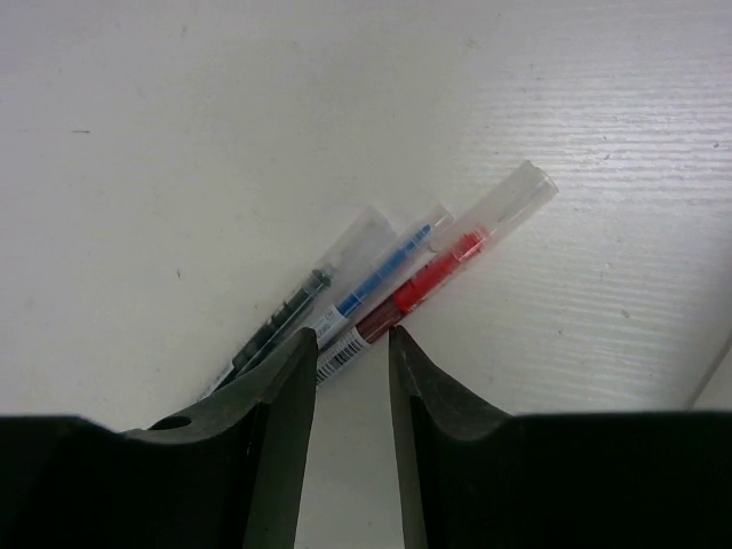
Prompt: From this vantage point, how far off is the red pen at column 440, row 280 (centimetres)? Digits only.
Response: 16.0

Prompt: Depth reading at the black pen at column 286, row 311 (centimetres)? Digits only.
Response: 17.8

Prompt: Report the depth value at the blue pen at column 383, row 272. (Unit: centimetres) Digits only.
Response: 16.6

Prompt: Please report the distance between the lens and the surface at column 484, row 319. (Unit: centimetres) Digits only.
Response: 16.0

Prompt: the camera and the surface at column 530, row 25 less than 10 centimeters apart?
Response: no

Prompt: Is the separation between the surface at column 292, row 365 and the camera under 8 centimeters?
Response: no

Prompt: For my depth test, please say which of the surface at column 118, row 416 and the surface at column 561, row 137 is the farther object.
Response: surface at column 118, row 416

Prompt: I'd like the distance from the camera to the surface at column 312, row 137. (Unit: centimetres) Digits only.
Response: 17.2

